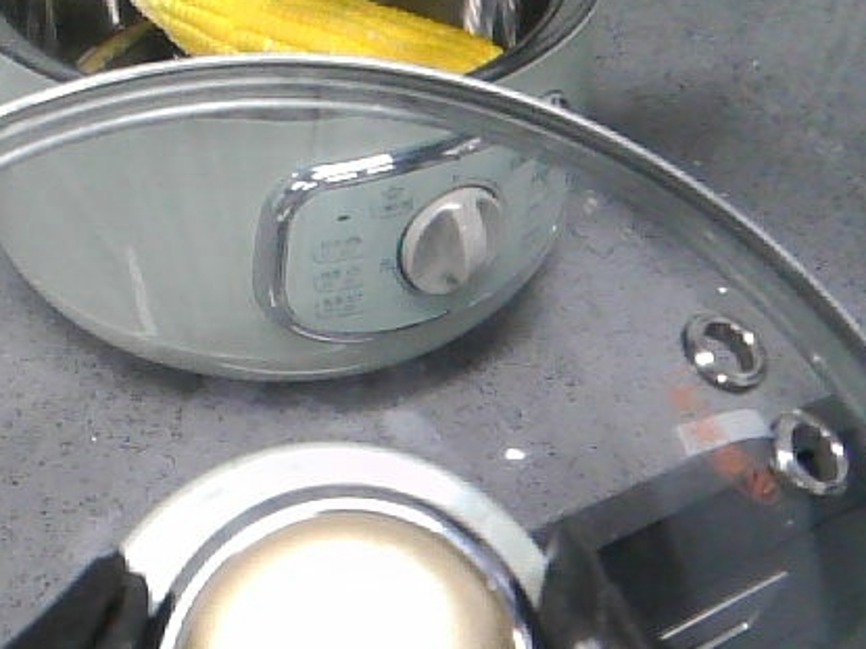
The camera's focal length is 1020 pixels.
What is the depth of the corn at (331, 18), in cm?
44.8
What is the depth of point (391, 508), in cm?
11.5
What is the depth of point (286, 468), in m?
0.13
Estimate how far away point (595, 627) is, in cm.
10.0
